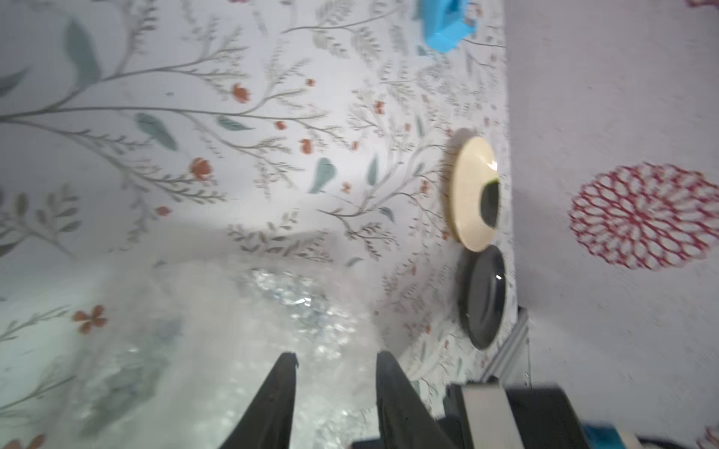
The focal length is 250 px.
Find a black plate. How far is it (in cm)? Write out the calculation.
Location: (484, 299)
Edge pixels: (479, 349), (483, 250)
Span in pixels = sqrt((483 - 479)**2 + (349 - 250)**2) = 99 px
Physical span ~ 15.1 cm
Depth = focal length * physical span / span in pixels = 250 * 15.1 / 99 = 38.1 cm
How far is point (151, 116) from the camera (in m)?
0.13
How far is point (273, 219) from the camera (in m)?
0.17
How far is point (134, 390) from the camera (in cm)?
12.9
